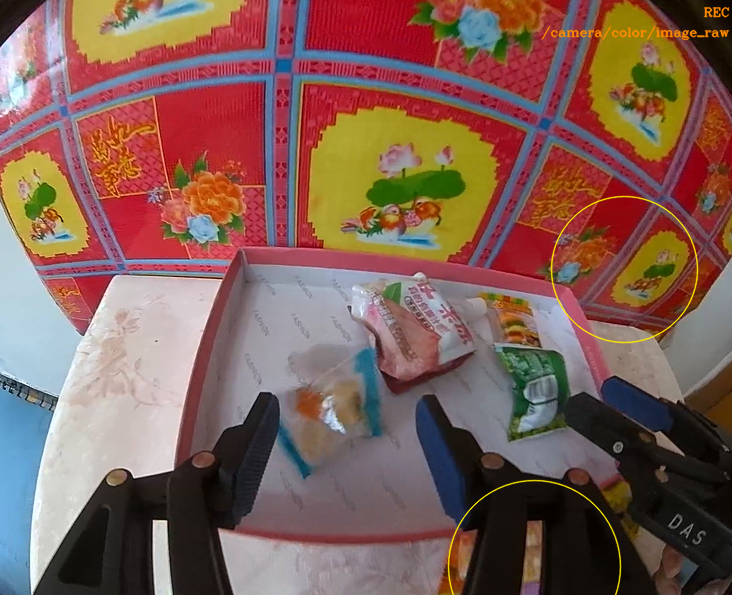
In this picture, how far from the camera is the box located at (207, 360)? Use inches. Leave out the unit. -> 5.9
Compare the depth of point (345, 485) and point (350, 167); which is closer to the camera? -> point (345, 485)
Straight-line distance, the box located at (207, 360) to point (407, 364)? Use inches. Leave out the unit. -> 4.3
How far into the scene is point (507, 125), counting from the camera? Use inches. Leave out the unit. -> 5.7
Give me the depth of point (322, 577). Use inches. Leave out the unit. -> 4.0
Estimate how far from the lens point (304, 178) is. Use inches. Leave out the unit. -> 6.7
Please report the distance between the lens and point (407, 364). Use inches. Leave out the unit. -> 6.4
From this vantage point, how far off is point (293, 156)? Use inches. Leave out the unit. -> 6.2
